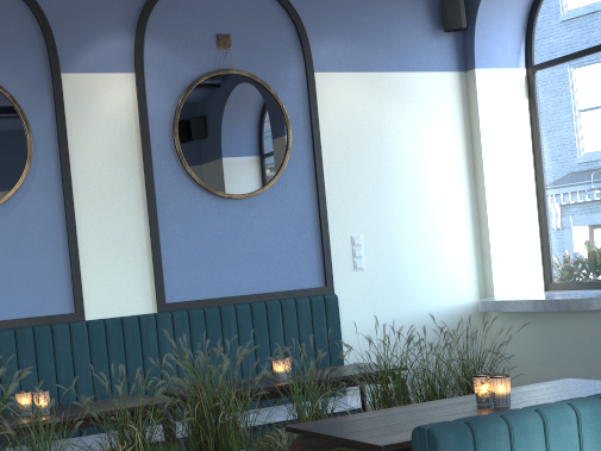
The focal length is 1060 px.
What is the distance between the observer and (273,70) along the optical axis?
7216 millimetres

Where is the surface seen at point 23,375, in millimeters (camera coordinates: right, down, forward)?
(-1132, 611, 4235)

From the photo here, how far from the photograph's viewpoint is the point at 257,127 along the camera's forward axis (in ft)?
23.3

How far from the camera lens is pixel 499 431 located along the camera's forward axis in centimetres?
259

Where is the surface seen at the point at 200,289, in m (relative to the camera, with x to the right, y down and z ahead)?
(-0.65, 0.42, 6.84)

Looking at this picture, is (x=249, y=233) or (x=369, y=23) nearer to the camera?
(x=249, y=233)

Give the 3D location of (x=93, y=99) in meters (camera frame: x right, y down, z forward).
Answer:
(-1.29, -0.78, 6.60)

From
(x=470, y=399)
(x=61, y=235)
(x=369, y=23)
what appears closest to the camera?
(x=470, y=399)

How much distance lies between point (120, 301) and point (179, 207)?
725 mm

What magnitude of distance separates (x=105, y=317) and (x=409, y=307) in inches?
89.5

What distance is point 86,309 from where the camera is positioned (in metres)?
6.47

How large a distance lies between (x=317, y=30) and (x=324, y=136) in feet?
2.39

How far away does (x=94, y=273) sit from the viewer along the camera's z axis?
6514 millimetres

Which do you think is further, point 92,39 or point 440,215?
point 440,215

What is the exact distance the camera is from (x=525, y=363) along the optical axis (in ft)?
24.8

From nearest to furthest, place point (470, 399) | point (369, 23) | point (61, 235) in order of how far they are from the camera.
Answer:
point (470, 399)
point (61, 235)
point (369, 23)

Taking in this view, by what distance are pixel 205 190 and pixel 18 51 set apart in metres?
1.45

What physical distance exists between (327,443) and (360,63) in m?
4.08

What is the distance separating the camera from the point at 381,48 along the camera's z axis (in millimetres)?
7643

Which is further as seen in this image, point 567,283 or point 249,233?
point 567,283

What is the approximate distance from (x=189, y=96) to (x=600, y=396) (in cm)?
454

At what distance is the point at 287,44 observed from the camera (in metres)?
7.28

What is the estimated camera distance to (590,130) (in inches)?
299
